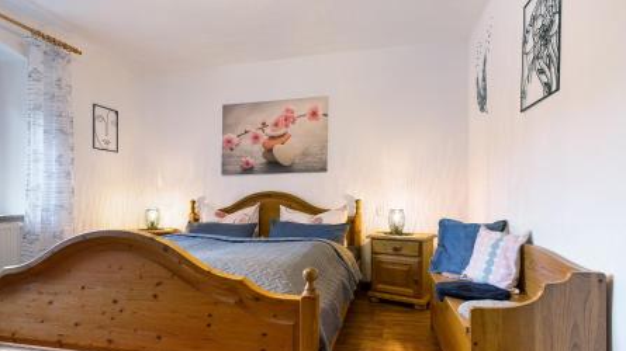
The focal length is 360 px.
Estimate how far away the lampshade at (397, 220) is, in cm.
338.9
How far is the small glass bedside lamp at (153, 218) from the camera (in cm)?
400.8
